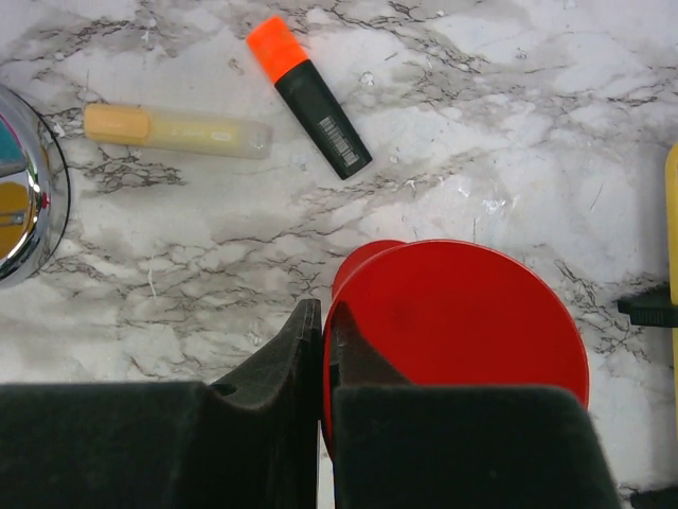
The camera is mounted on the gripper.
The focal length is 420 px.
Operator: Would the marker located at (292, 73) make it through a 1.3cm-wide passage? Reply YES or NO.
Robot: NO
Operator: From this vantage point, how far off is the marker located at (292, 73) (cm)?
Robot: Approximately 25.2cm
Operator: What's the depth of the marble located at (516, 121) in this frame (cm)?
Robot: Approximately 26.6cm
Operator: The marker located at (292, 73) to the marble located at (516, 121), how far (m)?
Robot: Approximately 0.145m
